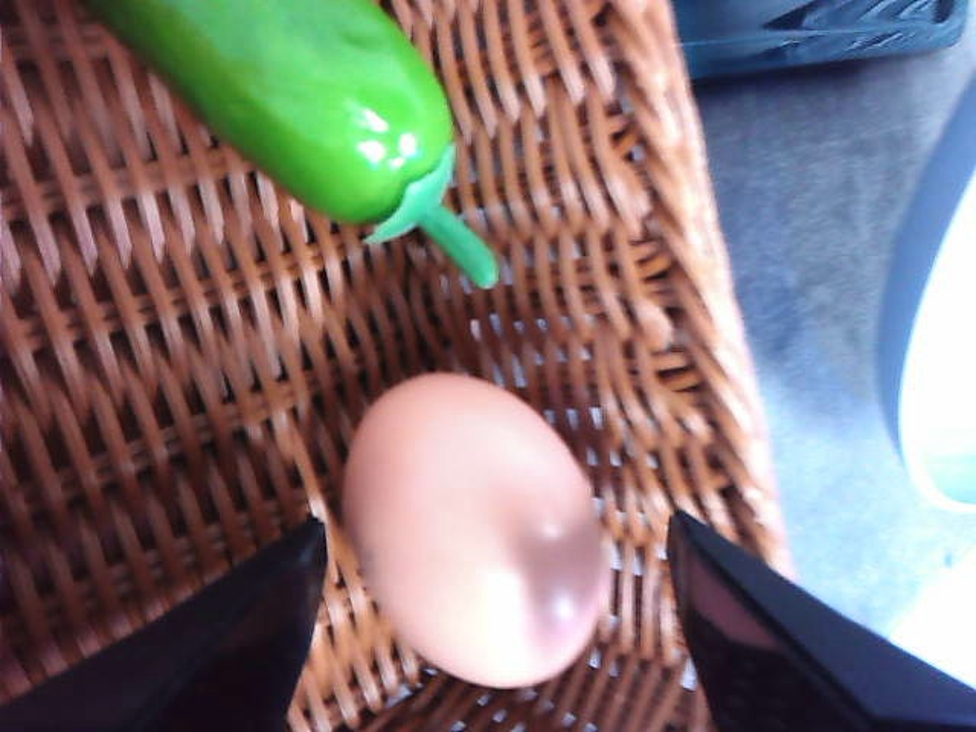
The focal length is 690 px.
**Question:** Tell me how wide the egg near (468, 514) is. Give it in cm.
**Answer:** 4.4 cm

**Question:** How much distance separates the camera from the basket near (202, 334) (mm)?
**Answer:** 124 mm

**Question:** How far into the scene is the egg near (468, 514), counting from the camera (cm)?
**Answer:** 11.7 cm

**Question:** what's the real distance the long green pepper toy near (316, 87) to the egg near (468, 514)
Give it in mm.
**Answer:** 71 mm

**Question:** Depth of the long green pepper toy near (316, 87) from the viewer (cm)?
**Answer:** 10.2 cm

